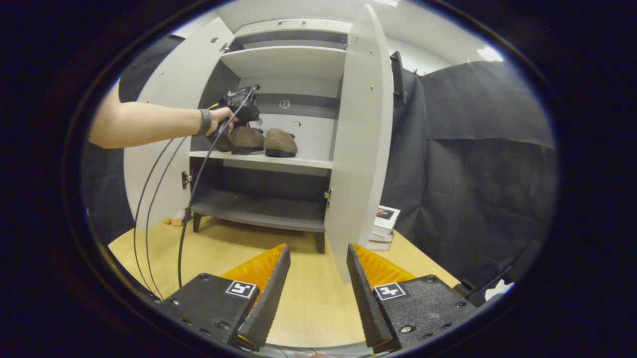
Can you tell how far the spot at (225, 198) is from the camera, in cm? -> Depth: 51.7 centimetres.
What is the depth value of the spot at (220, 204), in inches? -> Its depth is about 17.9 inches.
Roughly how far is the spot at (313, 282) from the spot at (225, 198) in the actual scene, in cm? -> Somewhere around 44.5 centimetres.
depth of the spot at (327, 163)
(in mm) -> I'd estimate 415 millimetres.
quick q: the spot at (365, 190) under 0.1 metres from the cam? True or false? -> false
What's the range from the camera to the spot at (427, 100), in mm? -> It's roughly 861 millimetres from the lens.
